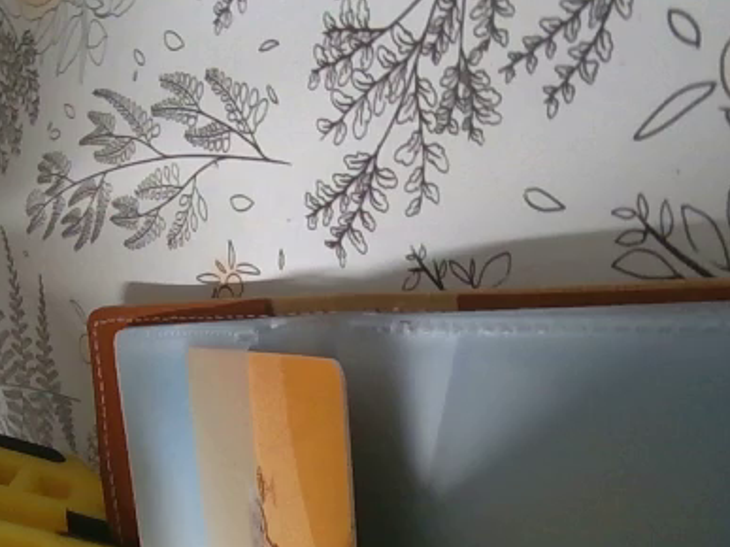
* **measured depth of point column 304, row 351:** 10.9 cm
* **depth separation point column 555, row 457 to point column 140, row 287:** 8.6 cm
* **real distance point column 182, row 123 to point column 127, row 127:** 2.2 cm
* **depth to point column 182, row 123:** 14.6 cm
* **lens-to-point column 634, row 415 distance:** 7.0 cm
